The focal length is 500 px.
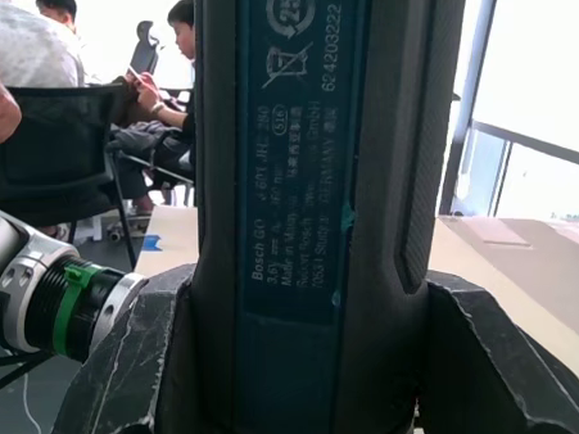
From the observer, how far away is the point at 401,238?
0.067 m

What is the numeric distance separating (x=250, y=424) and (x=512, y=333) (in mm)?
39

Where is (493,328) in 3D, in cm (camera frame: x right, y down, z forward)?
(2.7, 1.5, 6.9)

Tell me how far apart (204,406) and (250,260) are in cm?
2.9

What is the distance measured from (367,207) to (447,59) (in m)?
0.020

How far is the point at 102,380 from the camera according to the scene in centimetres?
6.1

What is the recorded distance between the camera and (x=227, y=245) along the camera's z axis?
69mm

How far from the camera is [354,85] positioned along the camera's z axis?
0.061 metres

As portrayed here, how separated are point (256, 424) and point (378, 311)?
0.084 feet

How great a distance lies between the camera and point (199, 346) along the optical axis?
0.254 ft

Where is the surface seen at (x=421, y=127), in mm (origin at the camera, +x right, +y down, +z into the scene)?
(16, -11, 64)

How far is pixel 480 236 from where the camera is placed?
2.196 feet

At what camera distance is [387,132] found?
0.203 ft

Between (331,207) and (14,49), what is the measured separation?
5.120ft

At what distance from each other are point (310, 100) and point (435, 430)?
5.3 centimetres

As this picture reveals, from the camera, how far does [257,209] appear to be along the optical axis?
0.066 metres

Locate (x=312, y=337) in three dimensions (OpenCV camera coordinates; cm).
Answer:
(0.3, 1.7, 7.0)

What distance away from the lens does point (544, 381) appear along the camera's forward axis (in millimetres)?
61
